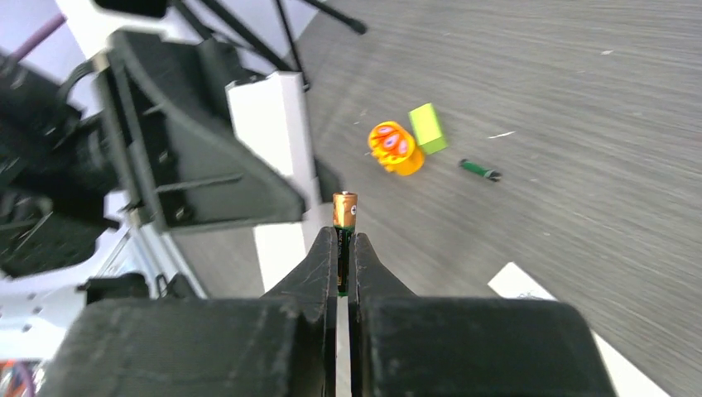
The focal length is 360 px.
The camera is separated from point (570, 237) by 11.9 in.
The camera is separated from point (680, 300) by 10.0 in.
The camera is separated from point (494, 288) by 12.5 in.
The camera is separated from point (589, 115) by 13.1 in.
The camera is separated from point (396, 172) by 16.3 in.
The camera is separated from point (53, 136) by 9.0 in.
